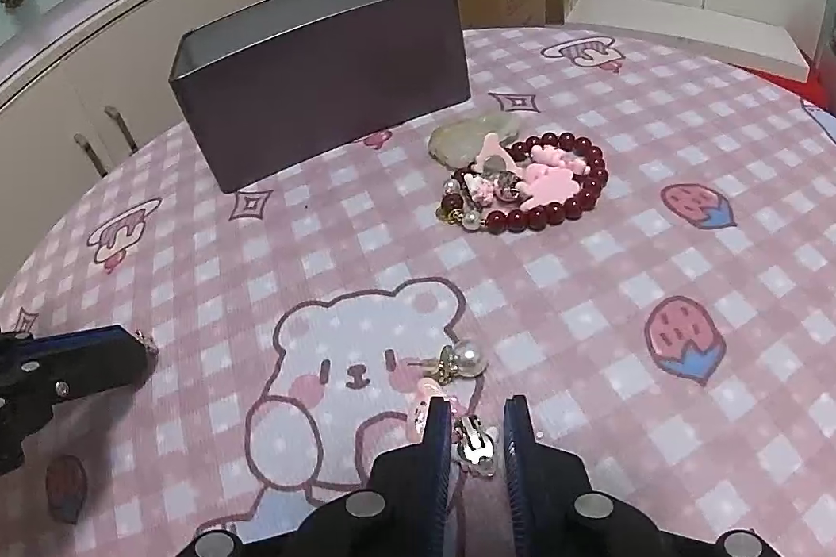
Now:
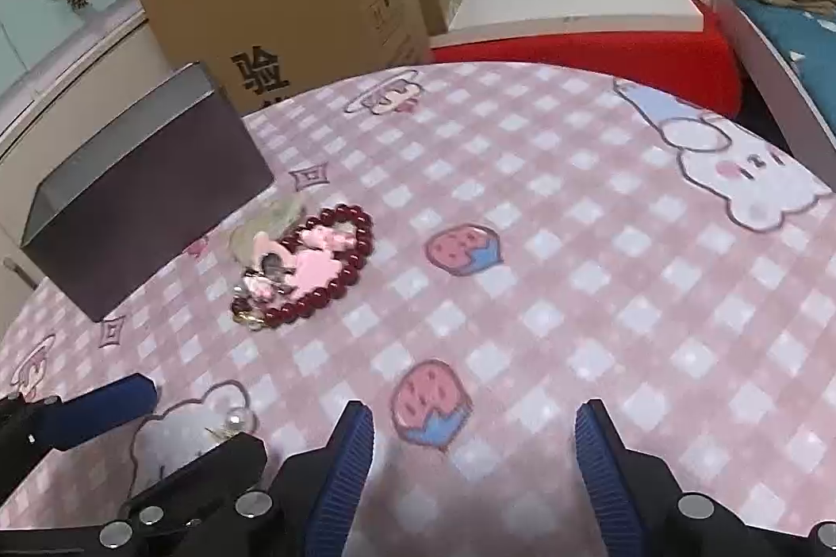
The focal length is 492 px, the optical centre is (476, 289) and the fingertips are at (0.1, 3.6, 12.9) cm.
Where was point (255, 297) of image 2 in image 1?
[475, 198]
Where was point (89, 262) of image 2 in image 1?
[239, 123]
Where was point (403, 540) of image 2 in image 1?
[662, 470]
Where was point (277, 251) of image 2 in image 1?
[503, 156]
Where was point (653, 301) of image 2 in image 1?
out of view
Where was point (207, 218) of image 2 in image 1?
[393, 114]
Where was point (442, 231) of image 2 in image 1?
[675, 184]
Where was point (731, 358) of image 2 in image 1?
out of view
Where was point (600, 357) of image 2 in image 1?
[827, 326]
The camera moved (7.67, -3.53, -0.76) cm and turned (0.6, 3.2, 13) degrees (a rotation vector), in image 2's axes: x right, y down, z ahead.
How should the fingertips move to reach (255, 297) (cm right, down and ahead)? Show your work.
Same point in image 1: (475, 198)
Lens distortion: too large to triangulate
Depth ~ 19.7 cm
Right of the camera ~ -9.5 cm
Down from the camera ~ 0.4 cm
From the fingertips = (right, down, depth) - fingertips = (-9.5, 0.4, 19.7) - (0.1, 3.6, 12.9) = (-9.6, -3.2, 6.8) cm
Between the fingers? no
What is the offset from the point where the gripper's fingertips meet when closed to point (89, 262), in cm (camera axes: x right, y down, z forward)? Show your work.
Same point in image 1: (239, 123)
Lens distortion: too large to triangulate
Depth ~ 20.5 cm
Right of the camera ~ -21.0 cm
Down from the camera ~ -1.5 cm
From the fingertips = (right, down, depth) - fingertips = (-21.0, -1.5, 20.5) - (0.1, 3.6, 12.9) = (-21.1, -5.1, 7.6) cm
Between the fingers? no
